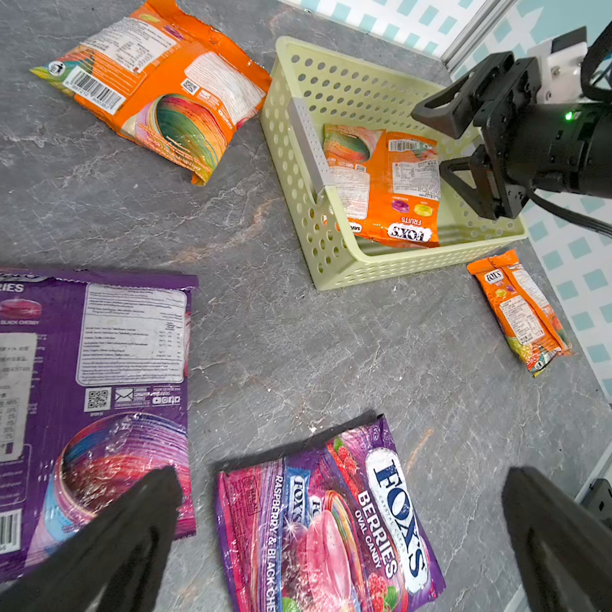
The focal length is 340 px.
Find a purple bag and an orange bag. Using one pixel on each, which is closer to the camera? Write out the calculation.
Purple bag: pixel (322, 536), depth ≈ 23.0 cm
Orange bag: pixel (159, 75), depth ≈ 28.2 cm
Depths: 23.0 < 28.2
Closer: purple bag
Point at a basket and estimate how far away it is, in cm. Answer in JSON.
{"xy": [329, 87], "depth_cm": 36.5}
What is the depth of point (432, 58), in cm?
67.3
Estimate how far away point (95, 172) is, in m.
0.26
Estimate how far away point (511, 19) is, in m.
0.66
